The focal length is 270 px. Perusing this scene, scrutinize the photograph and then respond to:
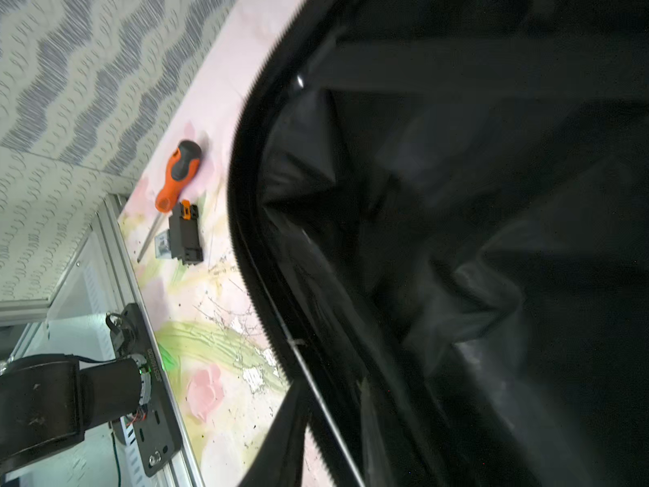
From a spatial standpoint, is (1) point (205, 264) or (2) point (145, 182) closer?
(1) point (205, 264)

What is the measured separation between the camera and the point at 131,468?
359 millimetres

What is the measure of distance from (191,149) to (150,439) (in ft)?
1.103

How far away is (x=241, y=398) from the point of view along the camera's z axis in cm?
28.5

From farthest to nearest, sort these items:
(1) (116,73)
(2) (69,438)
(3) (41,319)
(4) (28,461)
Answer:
1. (3) (41,319)
2. (1) (116,73)
3. (2) (69,438)
4. (4) (28,461)

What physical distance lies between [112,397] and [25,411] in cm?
8.0

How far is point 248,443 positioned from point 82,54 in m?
0.487

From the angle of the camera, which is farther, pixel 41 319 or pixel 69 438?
pixel 41 319

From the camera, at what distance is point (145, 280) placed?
0.398 meters

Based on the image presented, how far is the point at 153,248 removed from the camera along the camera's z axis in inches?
15.55

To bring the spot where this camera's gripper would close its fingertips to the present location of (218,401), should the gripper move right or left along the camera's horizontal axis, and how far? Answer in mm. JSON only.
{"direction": "left", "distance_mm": 118}

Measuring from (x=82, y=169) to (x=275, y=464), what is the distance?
57.1 cm

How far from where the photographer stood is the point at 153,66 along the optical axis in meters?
0.409

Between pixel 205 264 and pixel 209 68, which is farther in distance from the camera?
pixel 209 68

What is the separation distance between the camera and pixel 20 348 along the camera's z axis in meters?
0.619

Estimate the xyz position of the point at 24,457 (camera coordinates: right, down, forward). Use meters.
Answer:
(-0.265, 0.176, 0.247)

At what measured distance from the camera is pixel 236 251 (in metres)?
0.139

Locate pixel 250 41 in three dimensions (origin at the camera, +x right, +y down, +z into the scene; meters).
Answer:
(-0.091, -0.232, 0.334)

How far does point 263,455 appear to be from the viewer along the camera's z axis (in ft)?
0.215

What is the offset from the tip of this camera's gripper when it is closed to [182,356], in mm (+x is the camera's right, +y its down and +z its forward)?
(-176, 79, 243)

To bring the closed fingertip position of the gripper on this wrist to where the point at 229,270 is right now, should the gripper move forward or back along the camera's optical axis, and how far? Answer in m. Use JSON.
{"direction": "forward", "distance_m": 0.216}

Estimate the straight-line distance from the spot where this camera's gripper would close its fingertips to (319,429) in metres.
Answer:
0.016

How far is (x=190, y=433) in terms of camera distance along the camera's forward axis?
0.318 meters

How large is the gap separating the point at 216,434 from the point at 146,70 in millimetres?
470

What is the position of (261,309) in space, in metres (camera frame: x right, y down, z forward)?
(-0.029, 0.028, 0.125)

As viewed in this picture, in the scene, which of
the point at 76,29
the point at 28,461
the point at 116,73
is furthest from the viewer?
the point at 116,73

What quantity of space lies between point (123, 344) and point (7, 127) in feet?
1.010
